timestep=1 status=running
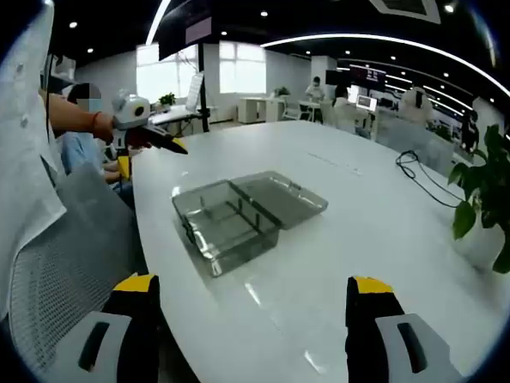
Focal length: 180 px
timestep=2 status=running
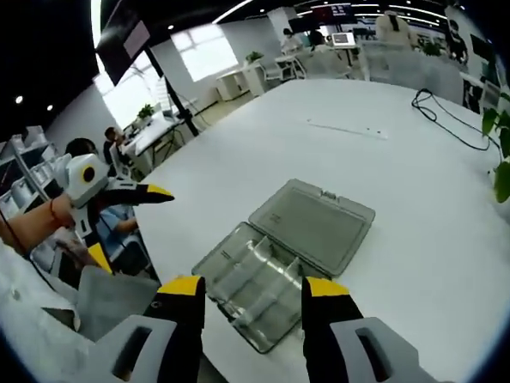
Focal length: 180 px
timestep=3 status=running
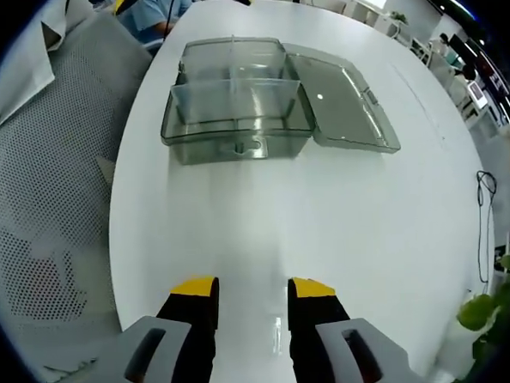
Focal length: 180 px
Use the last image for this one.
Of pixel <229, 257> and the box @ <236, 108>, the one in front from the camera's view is pixel <229, 257>.
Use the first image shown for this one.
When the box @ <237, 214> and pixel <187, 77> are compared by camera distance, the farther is pixel <187, 77>.
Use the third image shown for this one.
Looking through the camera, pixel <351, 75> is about 19.4 cm away.
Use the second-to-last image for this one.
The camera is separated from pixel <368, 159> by 33.6 cm.
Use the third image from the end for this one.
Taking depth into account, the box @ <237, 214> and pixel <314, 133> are 77.8 cm apart.
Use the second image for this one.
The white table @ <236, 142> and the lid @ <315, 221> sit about 42.0 cm from each other.
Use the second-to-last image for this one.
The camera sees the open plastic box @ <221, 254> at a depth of 26.3 cm.
